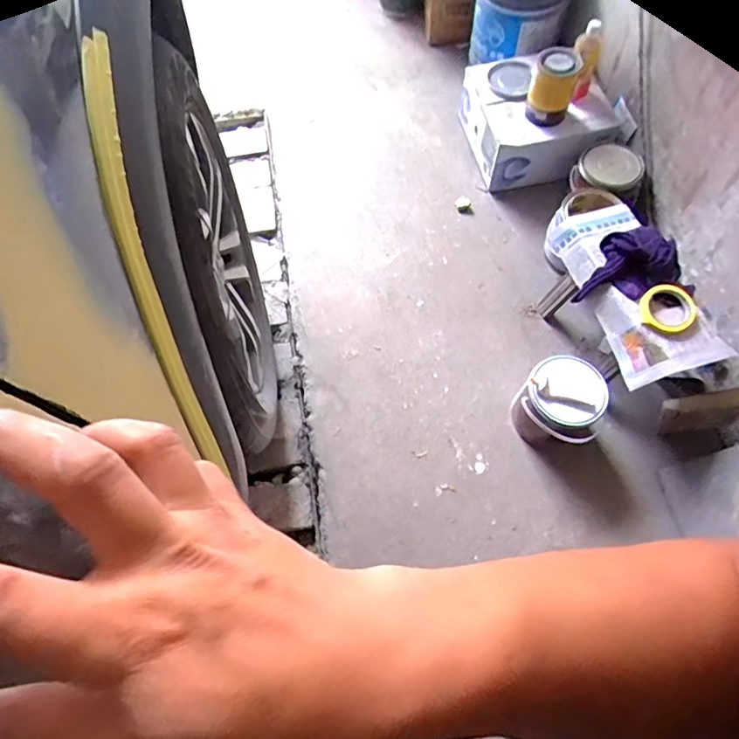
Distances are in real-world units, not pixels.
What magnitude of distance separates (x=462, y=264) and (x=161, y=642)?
1269 millimetres

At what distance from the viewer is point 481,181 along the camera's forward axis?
1.428 meters

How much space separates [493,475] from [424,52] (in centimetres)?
145.2

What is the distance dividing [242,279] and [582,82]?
0.972 m

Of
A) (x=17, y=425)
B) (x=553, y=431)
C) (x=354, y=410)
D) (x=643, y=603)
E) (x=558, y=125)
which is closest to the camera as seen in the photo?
(x=17, y=425)

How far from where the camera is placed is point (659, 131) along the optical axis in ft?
3.754

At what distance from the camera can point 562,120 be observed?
1.283 meters

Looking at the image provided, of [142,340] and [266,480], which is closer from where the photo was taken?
[142,340]

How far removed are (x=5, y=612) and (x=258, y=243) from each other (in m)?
1.374

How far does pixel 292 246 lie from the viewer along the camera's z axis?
1.408 metres

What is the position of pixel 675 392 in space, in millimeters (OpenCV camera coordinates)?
(675, 51, 1118)

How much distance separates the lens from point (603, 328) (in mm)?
1066

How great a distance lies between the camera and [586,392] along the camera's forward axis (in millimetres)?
993

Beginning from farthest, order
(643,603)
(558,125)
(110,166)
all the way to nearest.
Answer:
(558,125) > (110,166) > (643,603)

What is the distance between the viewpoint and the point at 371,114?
1594 mm

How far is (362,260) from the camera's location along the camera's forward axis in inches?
53.61

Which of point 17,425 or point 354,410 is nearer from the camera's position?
point 17,425

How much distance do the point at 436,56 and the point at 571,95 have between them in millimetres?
634

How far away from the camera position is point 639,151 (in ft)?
4.025

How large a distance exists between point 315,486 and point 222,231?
583 millimetres

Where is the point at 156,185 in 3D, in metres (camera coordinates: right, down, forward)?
(-0.181, -0.157, 0.432)

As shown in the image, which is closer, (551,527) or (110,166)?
(110,166)

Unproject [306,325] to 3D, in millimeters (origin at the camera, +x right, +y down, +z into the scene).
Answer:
(-160, -111, 1281)
